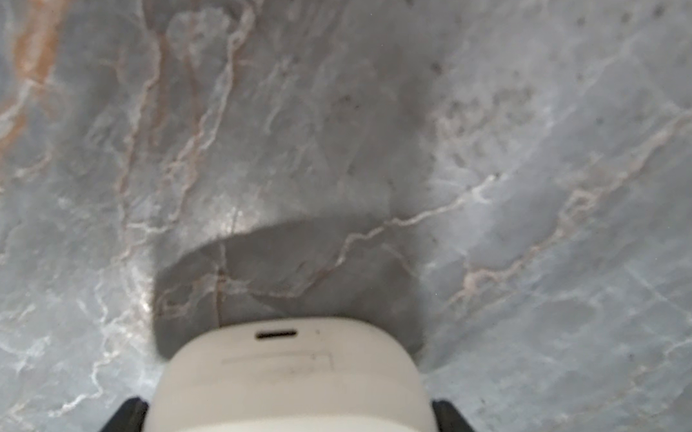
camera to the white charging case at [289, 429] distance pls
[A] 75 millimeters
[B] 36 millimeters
A
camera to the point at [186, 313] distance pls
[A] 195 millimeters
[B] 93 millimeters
B
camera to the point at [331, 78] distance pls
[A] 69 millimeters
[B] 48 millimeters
A
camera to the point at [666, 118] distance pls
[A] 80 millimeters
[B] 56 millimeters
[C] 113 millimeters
A
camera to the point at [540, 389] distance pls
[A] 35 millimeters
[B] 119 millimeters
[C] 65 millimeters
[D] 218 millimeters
B
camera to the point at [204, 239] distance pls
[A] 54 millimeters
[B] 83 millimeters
B
